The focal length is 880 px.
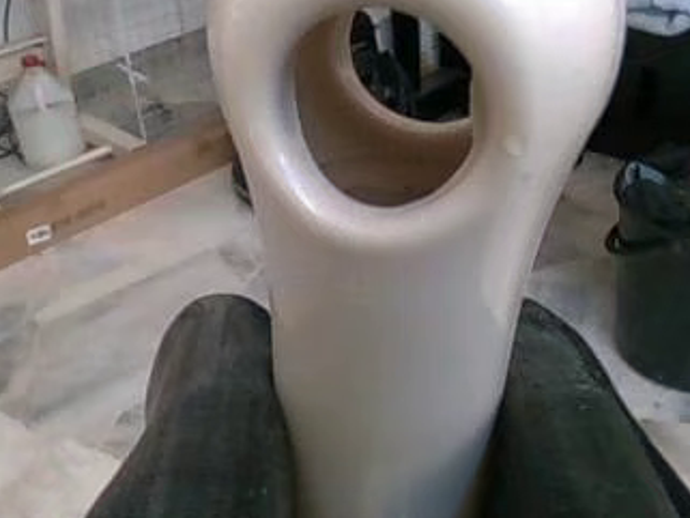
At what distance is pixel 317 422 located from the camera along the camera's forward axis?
0.072m

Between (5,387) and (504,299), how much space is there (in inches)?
54.25

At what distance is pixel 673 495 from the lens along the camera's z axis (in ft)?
0.216

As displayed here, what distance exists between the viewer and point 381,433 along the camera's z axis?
2.77 inches

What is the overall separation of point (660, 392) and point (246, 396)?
128.5 centimetres

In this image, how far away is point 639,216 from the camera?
1.190m

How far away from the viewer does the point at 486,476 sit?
7.9cm

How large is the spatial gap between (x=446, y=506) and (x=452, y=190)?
0.031 metres

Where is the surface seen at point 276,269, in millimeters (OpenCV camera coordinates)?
(-5, 1, 68)

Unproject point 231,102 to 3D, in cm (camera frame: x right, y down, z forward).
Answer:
(-0.8, -1.1, 6.3)

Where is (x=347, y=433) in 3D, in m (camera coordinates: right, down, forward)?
(0.000, 0.015, 0.071)

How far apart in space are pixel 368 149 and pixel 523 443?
0.091ft

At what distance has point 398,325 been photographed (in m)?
0.065

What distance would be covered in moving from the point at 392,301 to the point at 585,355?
0.092 ft

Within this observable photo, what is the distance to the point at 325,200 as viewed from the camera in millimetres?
62

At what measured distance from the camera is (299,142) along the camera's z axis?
6.4 centimetres

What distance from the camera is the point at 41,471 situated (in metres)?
1.171
